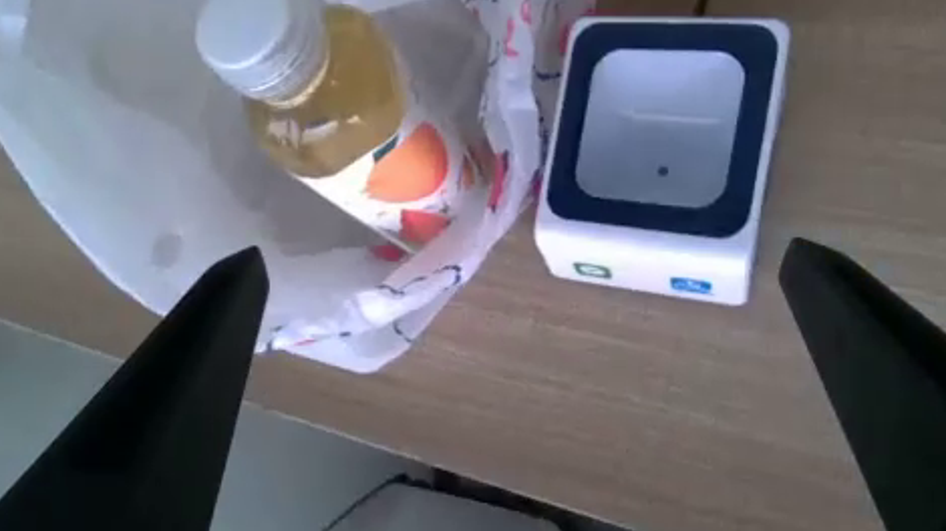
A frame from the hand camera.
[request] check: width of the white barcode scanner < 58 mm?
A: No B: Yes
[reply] A: No
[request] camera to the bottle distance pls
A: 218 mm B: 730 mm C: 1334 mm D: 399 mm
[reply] A: 218 mm
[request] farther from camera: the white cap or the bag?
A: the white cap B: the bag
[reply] B: the bag
